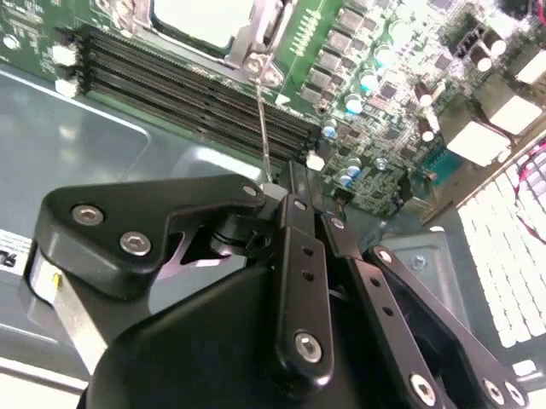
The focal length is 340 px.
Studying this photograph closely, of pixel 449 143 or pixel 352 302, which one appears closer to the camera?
pixel 352 302

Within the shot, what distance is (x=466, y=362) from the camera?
8.2 cm

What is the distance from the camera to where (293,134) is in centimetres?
20.4

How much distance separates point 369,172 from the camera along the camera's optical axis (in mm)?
219

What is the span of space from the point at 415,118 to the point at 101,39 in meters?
0.177

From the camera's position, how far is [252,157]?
0.223 meters

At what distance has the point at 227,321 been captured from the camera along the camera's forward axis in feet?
0.225

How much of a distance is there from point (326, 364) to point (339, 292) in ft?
0.114

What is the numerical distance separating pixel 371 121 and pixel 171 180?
136 mm

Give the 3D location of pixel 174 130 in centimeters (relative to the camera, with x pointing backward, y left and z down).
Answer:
(-21.8, 6.3, -4.6)

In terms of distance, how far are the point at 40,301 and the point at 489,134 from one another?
181mm

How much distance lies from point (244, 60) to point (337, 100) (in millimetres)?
55

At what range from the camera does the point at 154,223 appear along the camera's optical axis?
78 millimetres

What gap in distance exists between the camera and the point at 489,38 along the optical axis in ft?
0.485

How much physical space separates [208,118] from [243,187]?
11.1 centimetres

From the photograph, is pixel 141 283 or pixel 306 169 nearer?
pixel 141 283

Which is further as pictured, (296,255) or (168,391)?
(296,255)

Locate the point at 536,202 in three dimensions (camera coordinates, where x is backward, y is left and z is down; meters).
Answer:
(-0.138, -0.109, 0.000)

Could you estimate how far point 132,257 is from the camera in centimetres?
6.7

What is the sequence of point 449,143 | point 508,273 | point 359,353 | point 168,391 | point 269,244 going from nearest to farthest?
point 168,391, point 359,353, point 269,244, point 508,273, point 449,143

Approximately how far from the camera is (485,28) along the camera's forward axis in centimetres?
14.6

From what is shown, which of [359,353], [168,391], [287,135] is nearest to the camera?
[168,391]

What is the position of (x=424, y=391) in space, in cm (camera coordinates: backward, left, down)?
(-6.3, -2.9, 3.6)
